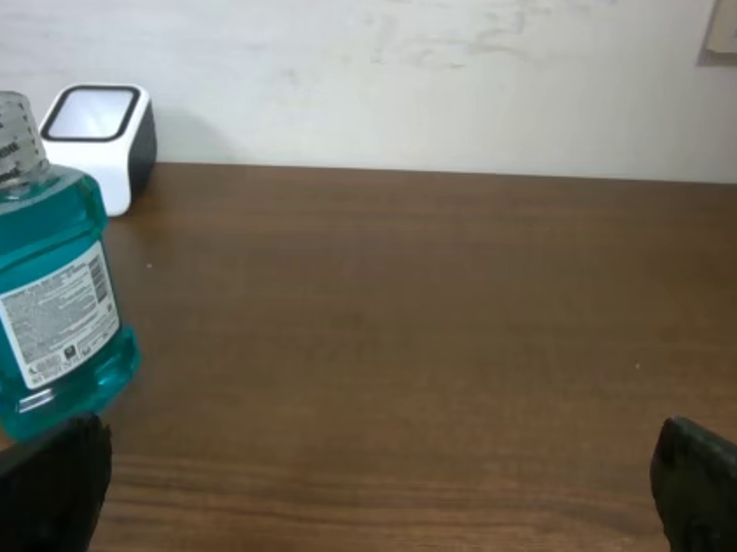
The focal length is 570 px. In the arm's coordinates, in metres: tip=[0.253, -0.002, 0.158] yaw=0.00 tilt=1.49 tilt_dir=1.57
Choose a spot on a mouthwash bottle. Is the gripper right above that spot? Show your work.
Mouthwash bottle: at (13, 238)
Going straight down, the gripper lands: below the image
Error right in the image ≈ -0.160 m
Error up in the image ≈ 0.149 m
Image right, in the arm's axes = (cos(yaw), sin(yaw)) = (cos(0.00), sin(0.00)) = (1.000, 0.000)
Image up, in the arm's axes = (-sin(yaw), cos(yaw)) = (0.000, 1.000)
Move = error right · image right + error up · image up = -0.160 · (1.000, 0.000) + 0.149 · (0.000, 1.000) = (-0.160, 0.149) m
Goal = tip + move = (0.253, -0.002) + (-0.160, 0.149) = (0.093, 0.147) m
Distance to move = √((-0.160)² + 0.149²) = 0.219 m
Lined up (within 0.02 m)? 0.219 ≥ 0.02, so no
